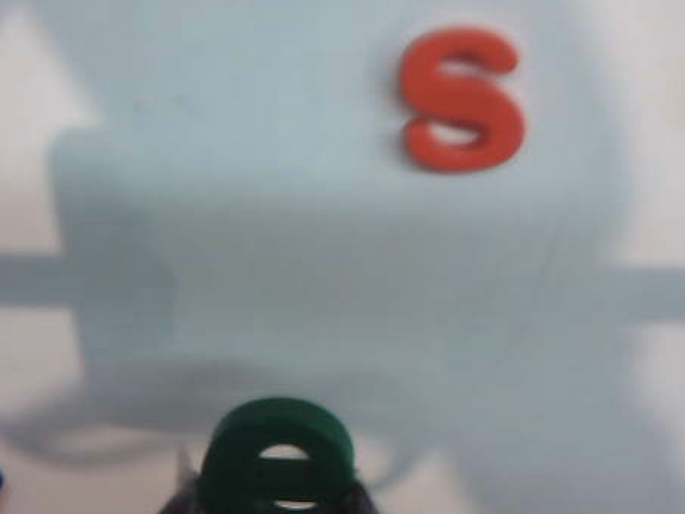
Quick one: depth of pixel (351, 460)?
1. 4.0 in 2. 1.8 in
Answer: 1
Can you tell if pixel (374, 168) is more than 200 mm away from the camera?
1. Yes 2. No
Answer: 2
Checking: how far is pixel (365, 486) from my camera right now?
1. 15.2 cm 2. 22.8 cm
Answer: 1
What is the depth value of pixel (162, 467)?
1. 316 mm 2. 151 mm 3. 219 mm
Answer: 2
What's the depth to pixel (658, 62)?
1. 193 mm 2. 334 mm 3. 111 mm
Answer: 3
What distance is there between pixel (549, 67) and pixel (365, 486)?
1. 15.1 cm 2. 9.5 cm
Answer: 2
